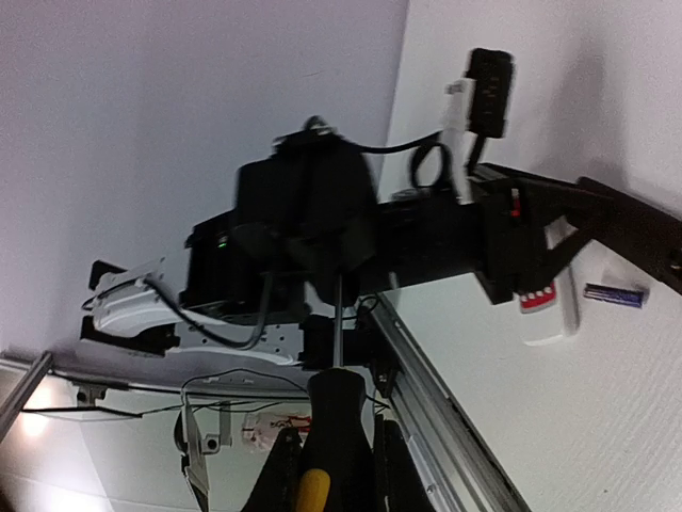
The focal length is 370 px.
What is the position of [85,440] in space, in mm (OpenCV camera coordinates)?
(-1052, 778, 1177)

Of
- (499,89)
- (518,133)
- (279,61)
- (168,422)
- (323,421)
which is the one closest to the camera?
(323,421)

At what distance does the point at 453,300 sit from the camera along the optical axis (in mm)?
414

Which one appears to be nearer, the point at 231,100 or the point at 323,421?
the point at 323,421

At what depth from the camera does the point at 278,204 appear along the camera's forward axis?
16.0 cm

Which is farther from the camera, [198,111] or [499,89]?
[198,111]

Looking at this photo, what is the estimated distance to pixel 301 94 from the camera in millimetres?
626

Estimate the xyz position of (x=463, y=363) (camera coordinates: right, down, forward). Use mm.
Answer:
(144, 118, 379)

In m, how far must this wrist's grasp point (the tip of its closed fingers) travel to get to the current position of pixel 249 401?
0.80

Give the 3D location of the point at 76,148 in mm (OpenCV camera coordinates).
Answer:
(-495, -207, 565)

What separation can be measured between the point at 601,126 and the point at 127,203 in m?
0.73

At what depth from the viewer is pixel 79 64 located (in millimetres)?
510

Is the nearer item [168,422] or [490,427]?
[490,427]

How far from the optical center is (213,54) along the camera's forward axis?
568 mm

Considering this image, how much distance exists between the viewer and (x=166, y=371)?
76.6cm

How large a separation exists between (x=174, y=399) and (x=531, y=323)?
0.82 m

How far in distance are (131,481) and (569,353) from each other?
1823 millimetres

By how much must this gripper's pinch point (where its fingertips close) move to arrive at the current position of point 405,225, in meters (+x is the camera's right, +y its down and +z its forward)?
(0.043, -0.070, 0.119)

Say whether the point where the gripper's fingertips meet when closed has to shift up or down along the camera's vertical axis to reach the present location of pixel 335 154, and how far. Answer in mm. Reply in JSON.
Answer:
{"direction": "up", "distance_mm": 99}

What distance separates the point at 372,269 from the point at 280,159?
87 mm

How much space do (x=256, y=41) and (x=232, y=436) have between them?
889 mm

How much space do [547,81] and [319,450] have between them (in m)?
0.34

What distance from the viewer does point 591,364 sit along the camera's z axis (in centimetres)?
21.1

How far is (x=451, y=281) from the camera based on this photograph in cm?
42.3

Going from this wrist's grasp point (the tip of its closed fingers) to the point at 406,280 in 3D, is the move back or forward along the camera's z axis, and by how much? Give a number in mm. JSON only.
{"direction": "forward", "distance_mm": 129}

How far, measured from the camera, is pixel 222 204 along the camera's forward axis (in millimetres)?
666

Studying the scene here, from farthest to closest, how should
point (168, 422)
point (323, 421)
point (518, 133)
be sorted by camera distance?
point (168, 422) > point (518, 133) > point (323, 421)
